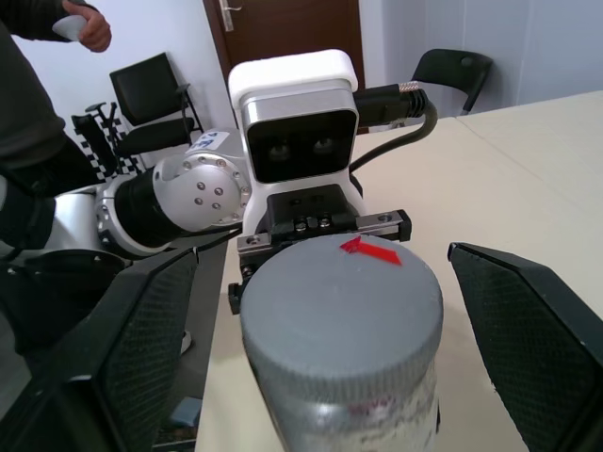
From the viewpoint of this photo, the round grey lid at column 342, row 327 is 8.1 centimeters away.
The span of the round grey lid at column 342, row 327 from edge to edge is 4.6 centimeters.
